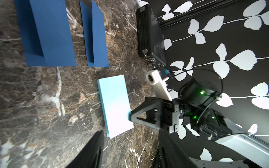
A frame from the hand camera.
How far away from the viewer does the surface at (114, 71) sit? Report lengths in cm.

It's about 25.3 centimeters away.

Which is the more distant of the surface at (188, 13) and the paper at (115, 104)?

That's the surface at (188, 13).

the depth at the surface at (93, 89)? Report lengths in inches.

I'd estimate 7.5 inches.

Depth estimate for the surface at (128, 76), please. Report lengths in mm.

Approximately 319 millimeters.

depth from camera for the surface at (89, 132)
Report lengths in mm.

Looks like 177 millimeters.

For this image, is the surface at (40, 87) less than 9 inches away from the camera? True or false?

true

